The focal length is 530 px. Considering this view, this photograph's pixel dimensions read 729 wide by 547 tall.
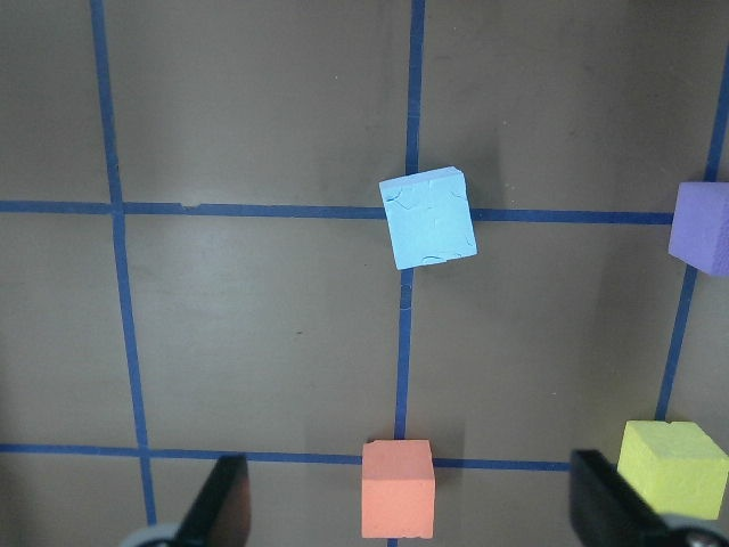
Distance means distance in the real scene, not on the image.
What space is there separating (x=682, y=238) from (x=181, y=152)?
15.93 inches

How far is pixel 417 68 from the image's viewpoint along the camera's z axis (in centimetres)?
40.4

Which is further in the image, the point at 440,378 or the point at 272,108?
the point at 440,378

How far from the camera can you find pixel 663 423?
480 millimetres

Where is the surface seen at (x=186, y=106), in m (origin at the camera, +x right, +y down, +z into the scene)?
(-0.142, -0.132, 0.417)

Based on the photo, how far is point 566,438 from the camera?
49.3 cm

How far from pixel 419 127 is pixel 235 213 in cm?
16.6

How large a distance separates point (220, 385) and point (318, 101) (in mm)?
267

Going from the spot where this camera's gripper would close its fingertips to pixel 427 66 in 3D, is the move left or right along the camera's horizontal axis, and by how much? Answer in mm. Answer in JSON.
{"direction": "right", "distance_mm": 35}

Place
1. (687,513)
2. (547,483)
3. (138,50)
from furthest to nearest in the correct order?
(547,483), (687,513), (138,50)

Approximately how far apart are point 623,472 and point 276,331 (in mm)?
344

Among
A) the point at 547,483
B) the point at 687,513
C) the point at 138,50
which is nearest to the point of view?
the point at 138,50

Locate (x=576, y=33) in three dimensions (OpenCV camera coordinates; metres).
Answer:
(0.156, -0.179, 0.393)

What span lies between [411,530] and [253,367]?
0.20 m

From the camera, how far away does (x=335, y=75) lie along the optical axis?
40.7cm

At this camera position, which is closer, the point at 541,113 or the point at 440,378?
the point at 541,113

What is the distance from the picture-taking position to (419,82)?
0.41m

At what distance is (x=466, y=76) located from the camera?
405 mm

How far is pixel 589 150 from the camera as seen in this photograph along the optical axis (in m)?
0.42

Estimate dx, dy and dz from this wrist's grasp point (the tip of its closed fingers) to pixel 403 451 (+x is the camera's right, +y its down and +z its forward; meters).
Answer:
(0.022, 0.104, 0.319)

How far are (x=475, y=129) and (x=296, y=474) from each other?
0.36 m

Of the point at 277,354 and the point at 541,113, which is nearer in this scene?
the point at 541,113

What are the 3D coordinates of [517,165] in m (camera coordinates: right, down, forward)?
(0.120, -0.086, 0.423)

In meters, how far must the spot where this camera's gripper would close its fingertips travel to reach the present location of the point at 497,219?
0.31

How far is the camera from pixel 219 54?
40.5cm

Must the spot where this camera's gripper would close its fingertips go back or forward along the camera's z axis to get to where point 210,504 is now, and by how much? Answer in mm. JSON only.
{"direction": "back", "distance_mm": 41}

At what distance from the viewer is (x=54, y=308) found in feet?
1.54
